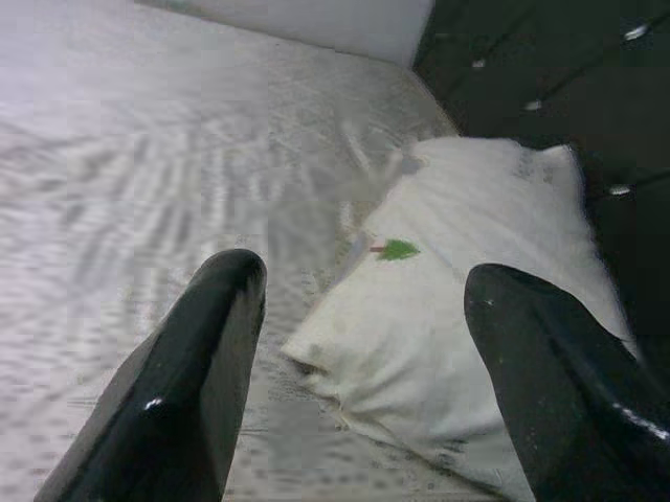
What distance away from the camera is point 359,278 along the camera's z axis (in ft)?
1.501

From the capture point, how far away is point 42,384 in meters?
0.389

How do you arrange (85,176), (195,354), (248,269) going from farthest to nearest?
(85,176) > (248,269) > (195,354)

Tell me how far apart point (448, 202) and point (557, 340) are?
472 mm

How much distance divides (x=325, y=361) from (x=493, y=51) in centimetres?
89.4

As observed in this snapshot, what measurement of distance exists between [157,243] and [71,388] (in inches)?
8.41

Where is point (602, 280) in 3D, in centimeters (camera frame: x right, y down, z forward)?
(30.1, 3.2, 49.3)

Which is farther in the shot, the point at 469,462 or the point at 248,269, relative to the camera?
the point at 469,462

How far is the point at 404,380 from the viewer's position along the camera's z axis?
0.394m

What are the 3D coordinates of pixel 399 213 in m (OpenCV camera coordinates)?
(0.071, -0.048, 0.531)

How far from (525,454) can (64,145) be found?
765 mm

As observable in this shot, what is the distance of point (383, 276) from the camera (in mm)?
449

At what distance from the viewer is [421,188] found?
22.14 inches

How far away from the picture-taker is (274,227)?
2.107 ft

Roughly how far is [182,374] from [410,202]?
50.0 centimetres

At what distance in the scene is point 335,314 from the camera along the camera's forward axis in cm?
43.7

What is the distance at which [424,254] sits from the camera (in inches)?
17.98

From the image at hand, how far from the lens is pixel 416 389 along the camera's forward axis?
1.281ft

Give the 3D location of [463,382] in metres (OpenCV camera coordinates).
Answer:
(0.108, 0.115, 0.380)

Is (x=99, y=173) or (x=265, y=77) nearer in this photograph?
(x=99, y=173)

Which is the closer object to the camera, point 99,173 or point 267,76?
point 99,173

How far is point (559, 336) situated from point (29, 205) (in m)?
0.649

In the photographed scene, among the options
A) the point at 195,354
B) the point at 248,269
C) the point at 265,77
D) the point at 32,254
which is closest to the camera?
the point at 195,354
